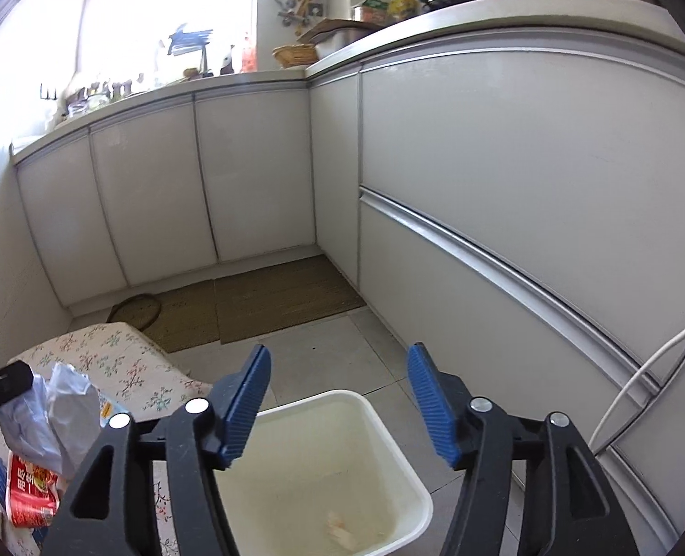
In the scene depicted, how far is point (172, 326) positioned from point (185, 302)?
0.447ft

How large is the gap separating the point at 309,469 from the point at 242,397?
45.5cm

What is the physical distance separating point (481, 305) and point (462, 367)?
0.14 m

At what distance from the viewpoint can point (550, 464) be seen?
44 mm

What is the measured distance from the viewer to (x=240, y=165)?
884 millimetres

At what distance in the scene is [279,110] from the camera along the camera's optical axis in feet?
2.75

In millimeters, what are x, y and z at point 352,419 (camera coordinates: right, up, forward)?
(14, -198, 364)

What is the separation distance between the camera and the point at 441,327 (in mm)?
516

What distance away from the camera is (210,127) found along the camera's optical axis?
0.77 meters

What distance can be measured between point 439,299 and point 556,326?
24.6cm

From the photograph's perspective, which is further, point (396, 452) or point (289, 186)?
point (289, 186)

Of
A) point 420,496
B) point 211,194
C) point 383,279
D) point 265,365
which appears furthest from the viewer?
point 211,194

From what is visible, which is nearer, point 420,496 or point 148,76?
point 420,496

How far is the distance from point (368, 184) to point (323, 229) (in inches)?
15.80

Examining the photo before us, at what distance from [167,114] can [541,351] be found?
1118mm

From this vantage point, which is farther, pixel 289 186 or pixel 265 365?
pixel 289 186

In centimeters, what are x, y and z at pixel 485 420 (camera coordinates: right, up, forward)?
(4.0, -3.9, 6.4)

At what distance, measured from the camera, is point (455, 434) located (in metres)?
0.06

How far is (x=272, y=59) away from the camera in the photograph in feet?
3.67

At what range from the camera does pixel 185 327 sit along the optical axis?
84.3 centimetres

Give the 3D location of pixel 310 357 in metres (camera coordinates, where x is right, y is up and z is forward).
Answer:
(-0.087, -0.218, 0.752)

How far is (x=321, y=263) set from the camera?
117.0 centimetres

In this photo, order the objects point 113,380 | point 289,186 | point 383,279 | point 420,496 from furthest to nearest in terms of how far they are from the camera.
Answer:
point 289,186, point 383,279, point 113,380, point 420,496
